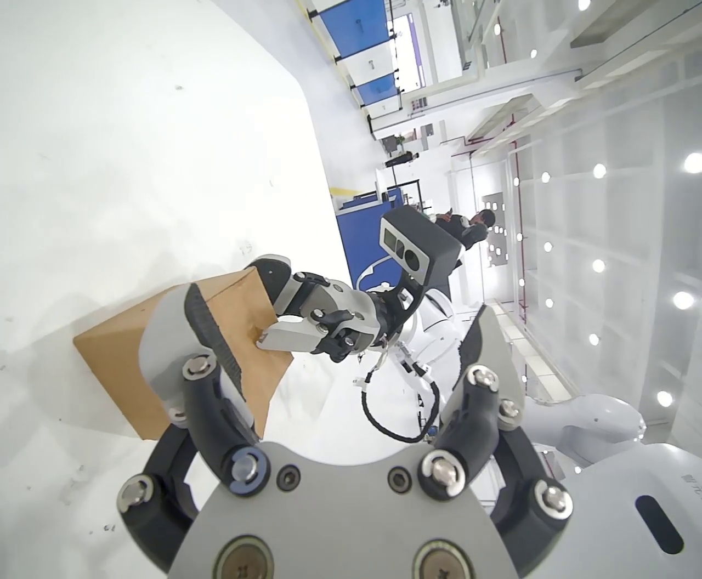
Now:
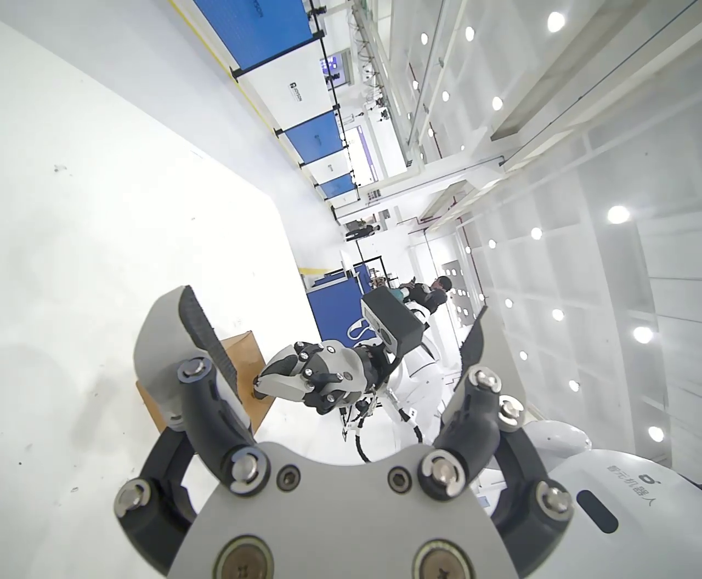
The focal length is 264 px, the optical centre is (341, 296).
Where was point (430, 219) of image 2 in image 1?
[479, 139]
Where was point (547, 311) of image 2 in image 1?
[587, 261]
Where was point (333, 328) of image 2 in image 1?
[361, 255]
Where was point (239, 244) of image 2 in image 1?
[251, 137]
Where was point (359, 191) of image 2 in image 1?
[402, 97]
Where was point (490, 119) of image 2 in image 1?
[573, 21]
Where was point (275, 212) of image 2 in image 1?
[302, 102]
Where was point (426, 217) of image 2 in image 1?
[475, 137]
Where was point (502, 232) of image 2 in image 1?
[560, 165]
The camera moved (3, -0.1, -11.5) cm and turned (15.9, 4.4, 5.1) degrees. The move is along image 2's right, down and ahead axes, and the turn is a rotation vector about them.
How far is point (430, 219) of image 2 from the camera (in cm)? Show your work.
Match in image 1: (479, 139)
Lens distortion: small
Corrected for the turn = (479, 139) rotated by (-15.9, -4.4, -5.1) degrees = (431, 221)
Shift in y = 221 - 219 = 2 px, too small to triangulate
Estimated depth ≈ 670.0 cm
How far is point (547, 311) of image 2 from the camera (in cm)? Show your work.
Match in image 1: (587, 261)
Lens distortion: too large to triangulate
Estimated depth ≈ 464.4 cm
